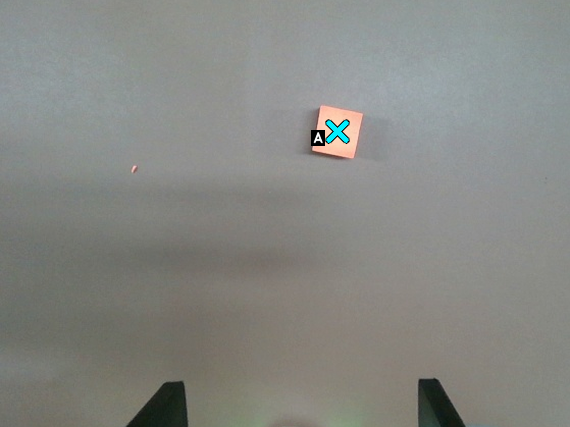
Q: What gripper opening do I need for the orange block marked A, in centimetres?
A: 6.1
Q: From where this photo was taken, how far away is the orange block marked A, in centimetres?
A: 56.2
